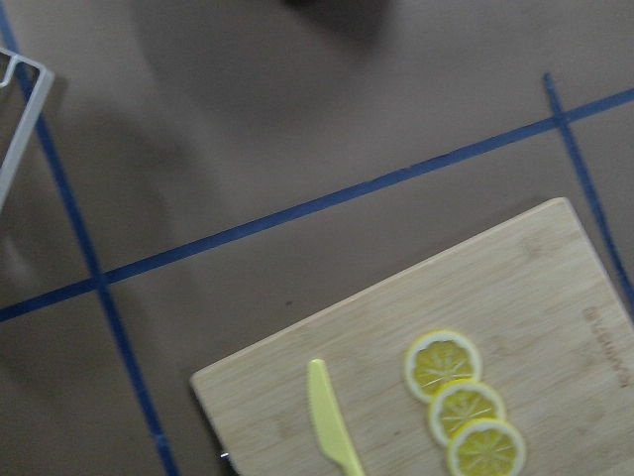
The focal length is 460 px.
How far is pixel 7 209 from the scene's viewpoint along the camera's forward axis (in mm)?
370

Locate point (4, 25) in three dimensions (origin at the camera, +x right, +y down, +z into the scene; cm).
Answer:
(-25.8, -17.8, 37.7)

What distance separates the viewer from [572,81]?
378 millimetres

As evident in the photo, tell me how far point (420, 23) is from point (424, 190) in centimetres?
13.9

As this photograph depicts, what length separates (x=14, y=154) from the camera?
1.212ft

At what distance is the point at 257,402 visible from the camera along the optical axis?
35.3 centimetres

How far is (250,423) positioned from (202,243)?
0.145 metres

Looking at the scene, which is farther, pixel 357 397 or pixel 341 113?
pixel 341 113

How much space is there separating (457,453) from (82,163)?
37.1cm

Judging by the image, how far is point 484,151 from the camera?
1.232 feet

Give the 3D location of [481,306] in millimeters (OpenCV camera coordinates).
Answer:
(127, 51, 357)

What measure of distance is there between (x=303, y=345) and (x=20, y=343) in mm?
226

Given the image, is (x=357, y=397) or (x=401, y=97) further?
(x=401, y=97)

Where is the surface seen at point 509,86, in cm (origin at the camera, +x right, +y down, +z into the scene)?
(15.8, -12.6, 37.8)

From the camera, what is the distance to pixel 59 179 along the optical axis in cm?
37.1

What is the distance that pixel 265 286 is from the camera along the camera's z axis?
369 millimetres

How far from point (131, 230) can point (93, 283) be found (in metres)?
0.051

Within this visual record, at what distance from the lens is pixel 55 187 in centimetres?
37.1

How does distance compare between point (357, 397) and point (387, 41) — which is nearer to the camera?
point (357, 397)

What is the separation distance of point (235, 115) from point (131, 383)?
230 millimetres

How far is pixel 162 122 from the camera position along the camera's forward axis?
1.229 feet
